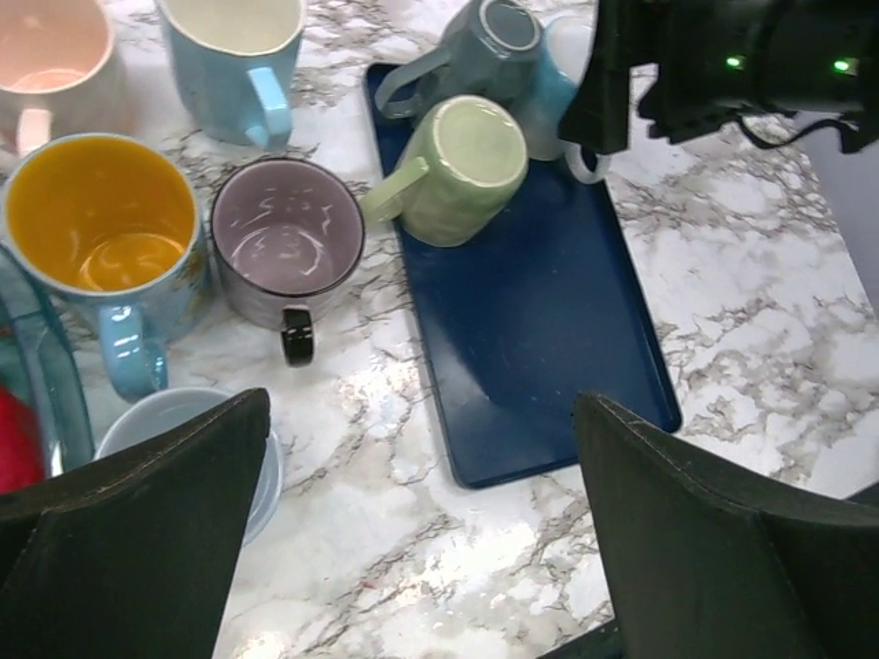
<question>To tow the purple cup farther from the green mug seen at [462, 165], which way should the robot drag it, left or right?
[A] left
[B] right</question>
<answer>A</answer>
<question>When passing the green mug seen at [462, 165] over to the purple cup, does the object travel leftward in the photo?
[A] yes
[B] no</question>
<answer>A</answer>
<question>If this photo were printed on thin paper and viewed from the back against a light, which side would the blue mug seen at [249, 103] be on, left or right?
[A] right
[B] left</question>
<answer>A</answer>
